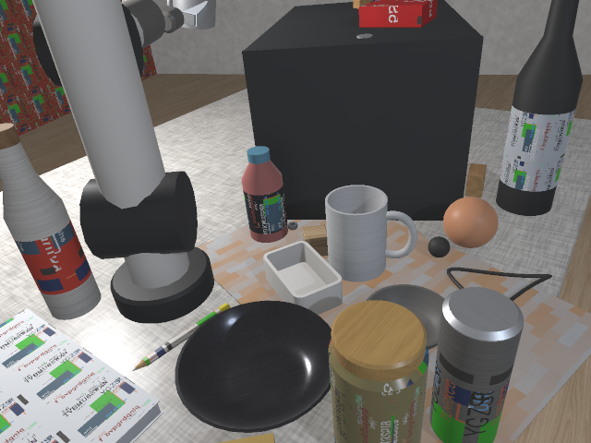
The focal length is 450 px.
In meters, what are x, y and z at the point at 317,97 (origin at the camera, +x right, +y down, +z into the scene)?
(0.028, -0.162, 0.583)

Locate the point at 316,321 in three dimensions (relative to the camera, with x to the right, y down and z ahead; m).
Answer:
(0.021, 0.103, 0.459)

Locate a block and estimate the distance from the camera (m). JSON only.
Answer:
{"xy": [476, 180], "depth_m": 0.689}

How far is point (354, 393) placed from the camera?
30.1 centimetres

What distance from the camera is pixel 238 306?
48.3 centimetres

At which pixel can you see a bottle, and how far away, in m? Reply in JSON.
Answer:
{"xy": [264, 197], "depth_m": 0.603}

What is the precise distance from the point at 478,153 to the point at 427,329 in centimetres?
48.3

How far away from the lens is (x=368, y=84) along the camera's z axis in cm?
56.4

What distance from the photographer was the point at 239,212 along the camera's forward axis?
72.5 centimetres

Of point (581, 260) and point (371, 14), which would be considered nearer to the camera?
point (371, 14)

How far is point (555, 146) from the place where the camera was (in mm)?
589

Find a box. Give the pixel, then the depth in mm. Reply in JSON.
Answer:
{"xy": [397, 13], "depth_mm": 607}

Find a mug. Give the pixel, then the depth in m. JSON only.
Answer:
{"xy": [362, 232], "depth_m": 0.513}

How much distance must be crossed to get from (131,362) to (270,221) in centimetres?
25.2

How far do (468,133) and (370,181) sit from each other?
0.142 meters

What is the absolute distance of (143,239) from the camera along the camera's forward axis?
0.472 metres

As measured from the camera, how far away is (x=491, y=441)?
35.8 centimetres

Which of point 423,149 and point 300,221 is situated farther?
point 300,221

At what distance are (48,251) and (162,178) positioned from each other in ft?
0.499

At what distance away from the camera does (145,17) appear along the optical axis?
0.638m

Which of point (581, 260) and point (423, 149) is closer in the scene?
point (423, 149)
